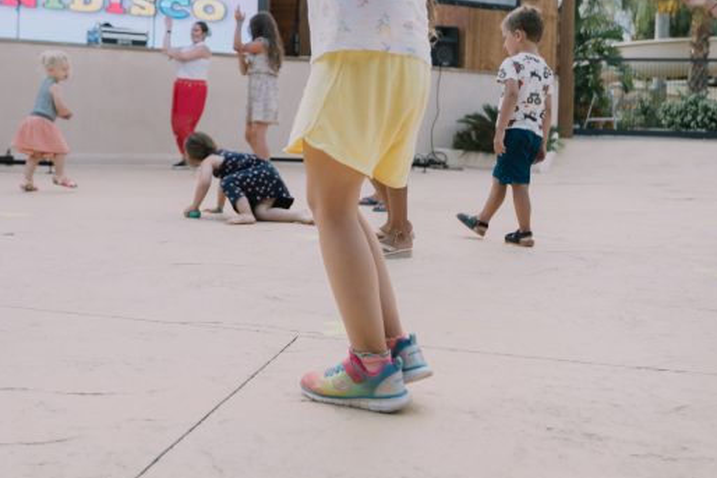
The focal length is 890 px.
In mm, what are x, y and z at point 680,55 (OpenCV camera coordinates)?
(9297, -5398, 26784)

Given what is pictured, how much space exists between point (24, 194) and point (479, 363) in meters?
4.56

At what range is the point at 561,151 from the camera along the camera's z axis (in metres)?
11.8

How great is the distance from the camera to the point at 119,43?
32.4 ft

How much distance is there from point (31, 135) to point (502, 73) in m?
3.78

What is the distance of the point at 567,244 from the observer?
4422 millimetres

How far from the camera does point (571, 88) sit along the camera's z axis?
42.2 ft

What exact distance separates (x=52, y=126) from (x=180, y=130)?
7.61 ft

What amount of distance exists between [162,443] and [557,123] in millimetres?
12057

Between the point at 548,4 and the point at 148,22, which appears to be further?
the point at 548,4

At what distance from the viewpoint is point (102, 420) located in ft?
5.26

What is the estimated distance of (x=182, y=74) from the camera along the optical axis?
8.79 metres

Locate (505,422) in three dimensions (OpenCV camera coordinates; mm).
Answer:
(269, 339, 1729)

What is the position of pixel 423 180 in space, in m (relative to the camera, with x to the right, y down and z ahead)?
(0.61, -0.57, 8.66)

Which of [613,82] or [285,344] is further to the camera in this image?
[613,82]

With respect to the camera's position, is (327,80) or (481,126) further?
(481,126)

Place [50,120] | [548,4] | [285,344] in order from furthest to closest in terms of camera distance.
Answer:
[548,4] > [50,120] > [285,344]

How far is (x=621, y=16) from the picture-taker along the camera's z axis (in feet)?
75.5

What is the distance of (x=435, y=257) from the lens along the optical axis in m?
3.87

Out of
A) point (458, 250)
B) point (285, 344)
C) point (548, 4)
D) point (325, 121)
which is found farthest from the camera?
point (548, 4)

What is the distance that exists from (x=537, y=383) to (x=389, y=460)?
0.59 meters

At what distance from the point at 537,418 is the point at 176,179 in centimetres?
631

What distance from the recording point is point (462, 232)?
15.8 feet
